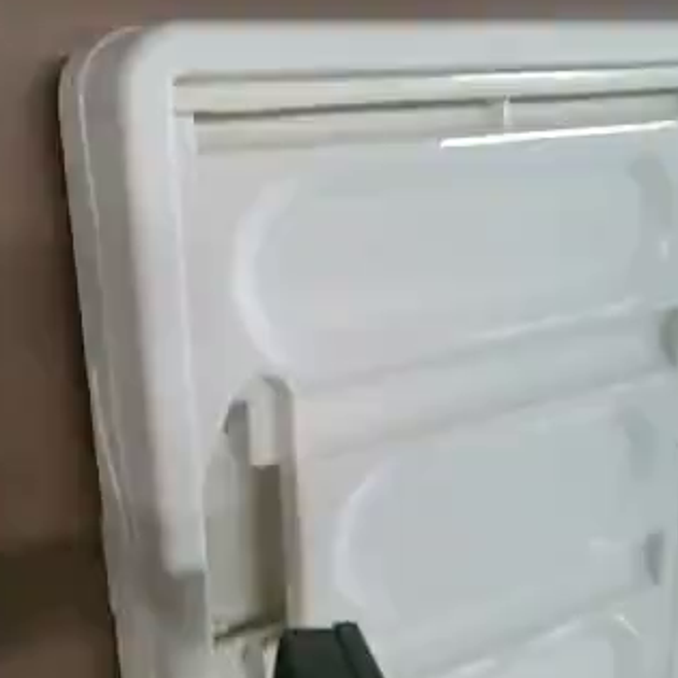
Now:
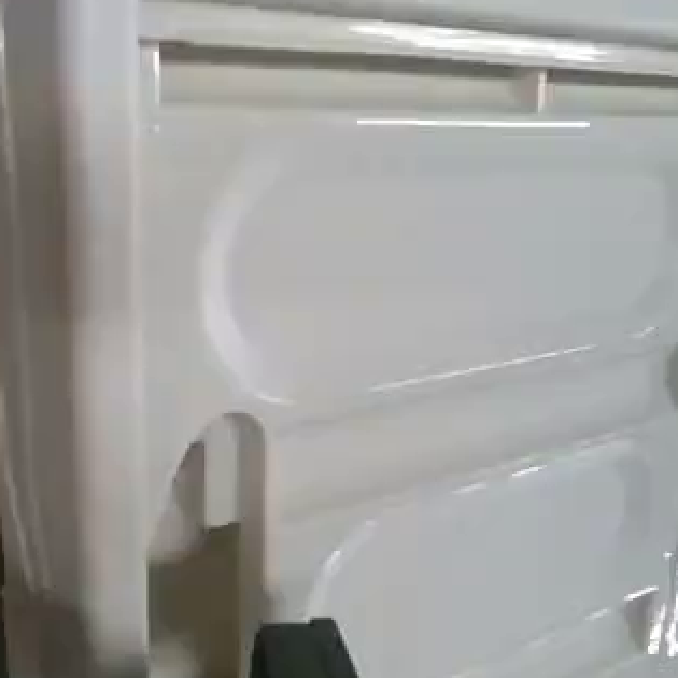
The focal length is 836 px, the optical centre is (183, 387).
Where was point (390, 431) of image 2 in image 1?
[399, 391]
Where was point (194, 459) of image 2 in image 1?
[239, 414]
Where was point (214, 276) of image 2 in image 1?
[246, 276]
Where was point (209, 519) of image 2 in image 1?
[253, 460]
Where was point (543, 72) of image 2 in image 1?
[507, 100]
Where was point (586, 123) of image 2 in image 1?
[552, 135]
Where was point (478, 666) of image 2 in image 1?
[497, 589]
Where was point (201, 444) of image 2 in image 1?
[244, 402]
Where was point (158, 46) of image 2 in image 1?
[192, 115]
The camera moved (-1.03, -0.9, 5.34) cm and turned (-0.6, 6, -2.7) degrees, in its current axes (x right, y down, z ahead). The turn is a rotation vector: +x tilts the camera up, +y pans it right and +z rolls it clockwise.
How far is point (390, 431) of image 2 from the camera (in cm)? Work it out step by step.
Same point in image 1: (399, 391)
Lens distortion: small
Without the rotation = (399, 391) rotated by (0.6, -6, 2.7) degrees = (308, 390)
Parallax in x = 308 - 390 = -82 px
Pixels from centre = 308 - 183 = 125 px
Depth = (focal length * move right - pixels from centre * move ahead) / parallax = (836 * (-1.03) - 125 * 5.34) / (-82) = (-861.08 - 667.5) / (-82) = -1528.58 / (-82) = 18.6 cm
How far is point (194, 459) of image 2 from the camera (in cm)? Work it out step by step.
Same point in image 1: (239, 414)
Lens distortion: small
Without the rotation = (239, 414) rotated by (0.6, -6, 2.7) degrees = (150, 406)
Parallax in y = 406 - 459 = -53 px
Pixels from centre = 406 - 387 = 19 px
Depth = (focal length * move down - pixels from centre * move ahead) / parallax = (836 * (-0.9) - 19 * 5.34) / (-53) = (-752.4 - 101.46) / (-53) = -853.86 / (-53) = 16.1 cm
